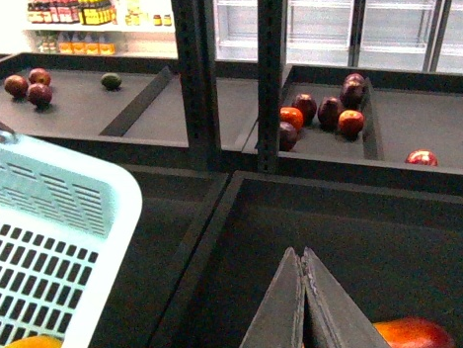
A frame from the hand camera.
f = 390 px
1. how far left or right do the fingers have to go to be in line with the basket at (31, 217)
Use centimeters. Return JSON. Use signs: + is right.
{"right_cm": -27.2}
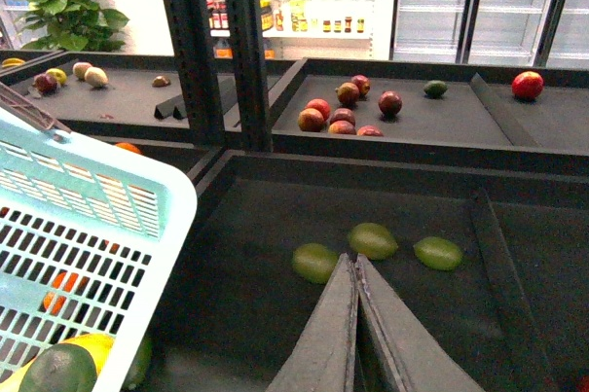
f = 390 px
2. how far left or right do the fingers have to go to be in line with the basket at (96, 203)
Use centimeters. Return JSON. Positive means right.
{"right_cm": -22.9}
